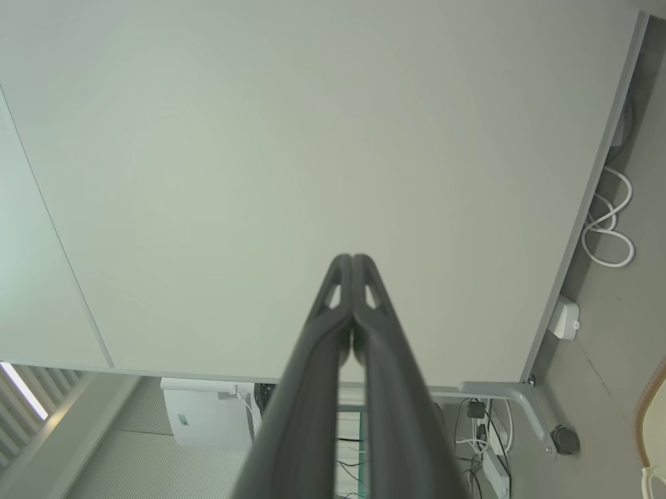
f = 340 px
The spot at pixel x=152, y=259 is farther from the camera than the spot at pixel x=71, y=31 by 23.0 centimeters.
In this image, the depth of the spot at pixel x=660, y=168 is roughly 54.2 centimeters.
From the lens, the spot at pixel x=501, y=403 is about 121.3 centimeters away.
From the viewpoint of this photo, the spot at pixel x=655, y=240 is 55.4 centimeters away.
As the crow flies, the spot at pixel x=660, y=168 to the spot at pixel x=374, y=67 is 53.9 centimeters.
